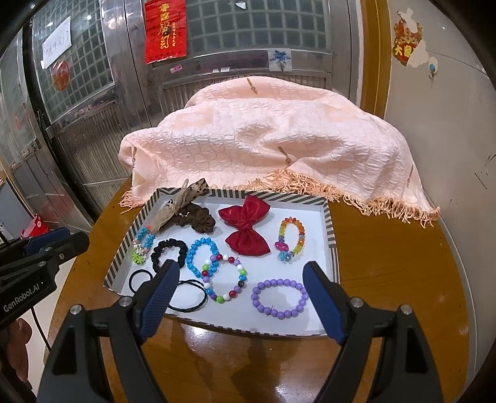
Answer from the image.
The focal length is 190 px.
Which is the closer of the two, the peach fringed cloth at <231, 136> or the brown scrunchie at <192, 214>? the brown scrunchie
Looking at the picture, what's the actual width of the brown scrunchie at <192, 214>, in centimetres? 3.7 cm
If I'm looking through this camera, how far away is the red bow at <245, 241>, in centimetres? 28.4 cm
